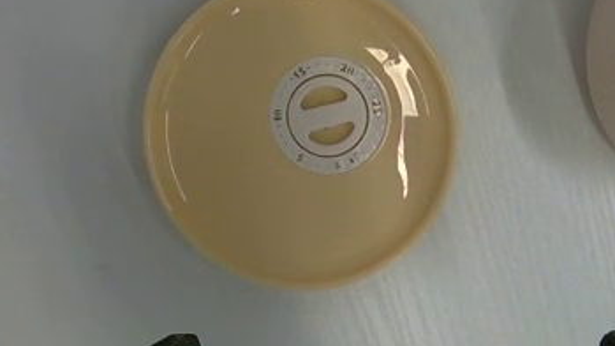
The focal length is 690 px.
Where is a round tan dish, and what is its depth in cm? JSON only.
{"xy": [300, 110], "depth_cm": 25.5}
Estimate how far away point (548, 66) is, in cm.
27.3
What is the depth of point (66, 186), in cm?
25.8
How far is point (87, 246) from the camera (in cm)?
26.3
